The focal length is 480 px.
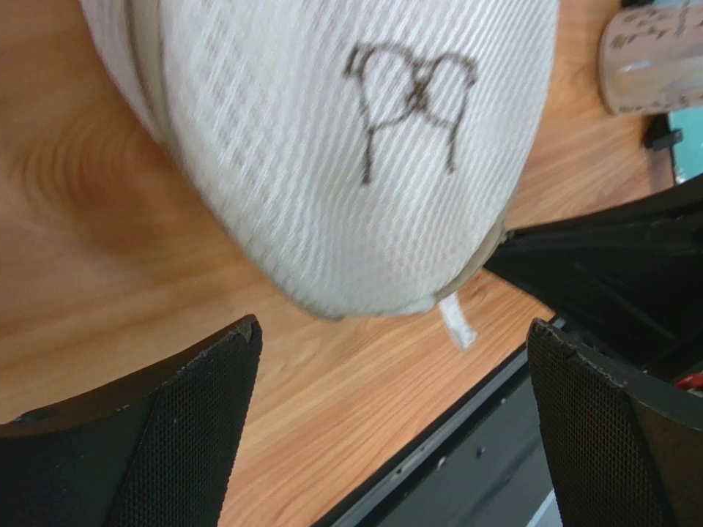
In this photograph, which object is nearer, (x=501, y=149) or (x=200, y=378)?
(x=200, y=378)

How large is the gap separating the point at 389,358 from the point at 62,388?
0.141m

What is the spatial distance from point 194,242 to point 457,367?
0.584ft

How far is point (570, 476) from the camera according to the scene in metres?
0.106

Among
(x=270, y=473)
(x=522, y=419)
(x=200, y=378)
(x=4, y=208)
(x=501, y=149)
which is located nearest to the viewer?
(x=200, y=378)

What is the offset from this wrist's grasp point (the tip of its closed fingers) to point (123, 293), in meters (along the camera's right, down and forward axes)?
(-0.085, -0.011, 0.008)

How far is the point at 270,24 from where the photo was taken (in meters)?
0.107

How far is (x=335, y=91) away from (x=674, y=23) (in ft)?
1.158

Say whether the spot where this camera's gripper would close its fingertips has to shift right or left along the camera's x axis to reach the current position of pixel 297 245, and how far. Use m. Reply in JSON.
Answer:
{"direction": "left", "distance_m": 0.026}

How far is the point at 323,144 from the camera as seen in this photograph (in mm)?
120

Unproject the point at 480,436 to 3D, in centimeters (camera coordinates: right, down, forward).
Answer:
(8.4, 11.3, 30.3)

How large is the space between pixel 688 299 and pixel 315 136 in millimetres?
152

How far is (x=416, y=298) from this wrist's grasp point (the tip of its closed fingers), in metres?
0.019

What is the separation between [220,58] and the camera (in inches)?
4.11

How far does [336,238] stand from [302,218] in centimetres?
1.4

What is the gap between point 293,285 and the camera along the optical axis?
0.123 m

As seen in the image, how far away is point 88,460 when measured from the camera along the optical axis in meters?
0.069

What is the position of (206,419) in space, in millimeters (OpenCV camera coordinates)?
(-32, 35, 109)

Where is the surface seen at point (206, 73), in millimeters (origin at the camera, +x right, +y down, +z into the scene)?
(-31, -40, 104)

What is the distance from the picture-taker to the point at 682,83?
32.7 cm

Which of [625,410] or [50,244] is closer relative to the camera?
[625,410]

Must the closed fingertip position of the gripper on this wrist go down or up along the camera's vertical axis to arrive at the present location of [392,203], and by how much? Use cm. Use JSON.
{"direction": "up", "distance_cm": 3.8}

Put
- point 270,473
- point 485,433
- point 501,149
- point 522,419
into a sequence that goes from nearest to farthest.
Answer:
point 501,149, point 270,473, point 485,433, point 522,419

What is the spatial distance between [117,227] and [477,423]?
0.805 feet

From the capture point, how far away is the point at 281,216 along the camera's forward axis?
0.370 ft

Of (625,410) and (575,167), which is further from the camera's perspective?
(575,167)

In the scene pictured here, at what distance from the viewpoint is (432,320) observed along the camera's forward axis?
263 millimetres
